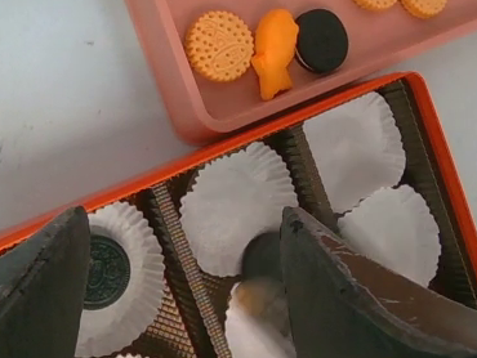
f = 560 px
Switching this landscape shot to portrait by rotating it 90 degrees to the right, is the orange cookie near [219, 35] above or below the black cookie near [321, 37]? above
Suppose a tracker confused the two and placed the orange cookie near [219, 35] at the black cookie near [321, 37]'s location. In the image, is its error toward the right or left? right
